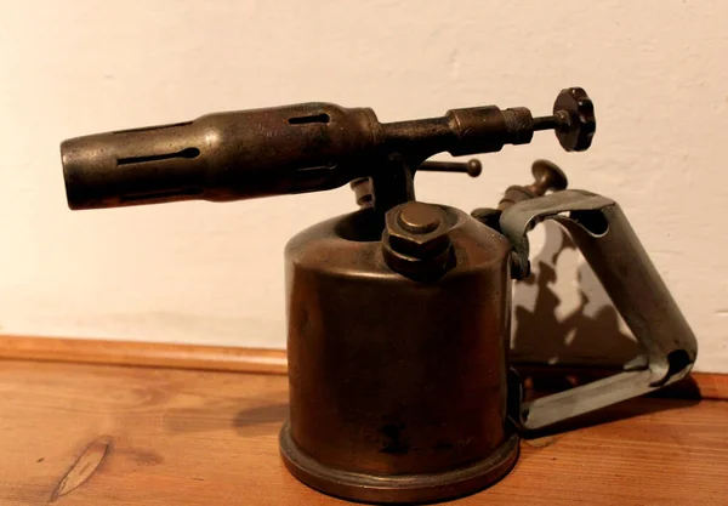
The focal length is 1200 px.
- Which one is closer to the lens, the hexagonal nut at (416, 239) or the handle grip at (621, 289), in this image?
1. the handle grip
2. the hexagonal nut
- 2.
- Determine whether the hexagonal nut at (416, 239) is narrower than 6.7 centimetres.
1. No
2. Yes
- 2.
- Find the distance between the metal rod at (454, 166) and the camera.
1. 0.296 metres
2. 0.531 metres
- 2.
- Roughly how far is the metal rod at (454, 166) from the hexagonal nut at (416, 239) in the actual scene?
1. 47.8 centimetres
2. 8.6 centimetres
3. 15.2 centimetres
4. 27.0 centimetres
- 2.
